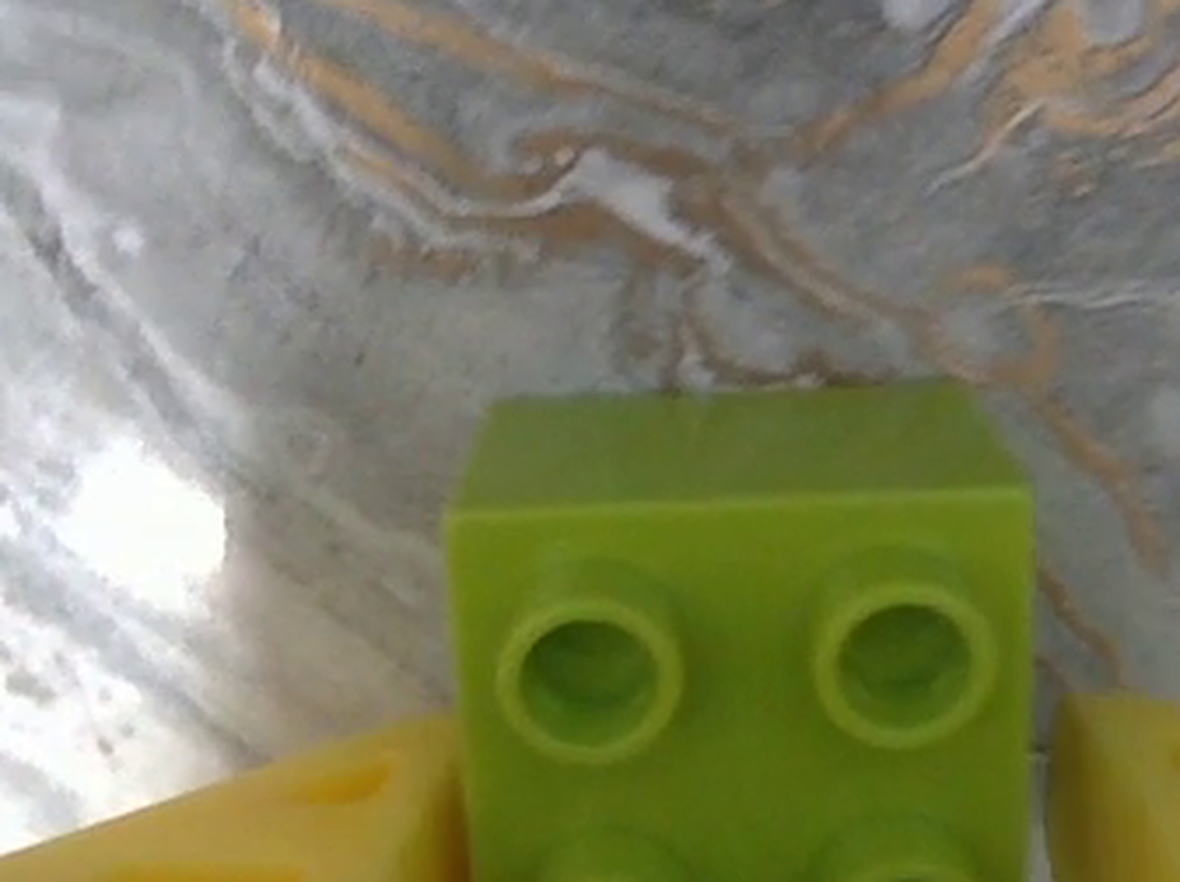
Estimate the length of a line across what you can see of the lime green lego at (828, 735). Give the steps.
True size ≈ 3.2 cm
Opposite edges: (463, 735), (1031, 735)
Size in pixels = 1031 - 463 = 568 px
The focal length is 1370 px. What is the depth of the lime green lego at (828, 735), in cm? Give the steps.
Distance from the camera = focal length * true size / size in pixels = 1370 * 3.2 / 568 = 7.7 cm
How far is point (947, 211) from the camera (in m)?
0.09
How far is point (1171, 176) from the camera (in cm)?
8.9
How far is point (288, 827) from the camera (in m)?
0.07
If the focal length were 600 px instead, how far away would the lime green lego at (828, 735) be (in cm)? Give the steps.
Distance from the camera = focal length * true size / size in pixels = 600 * 3.2 / 568 = 3.4 cm
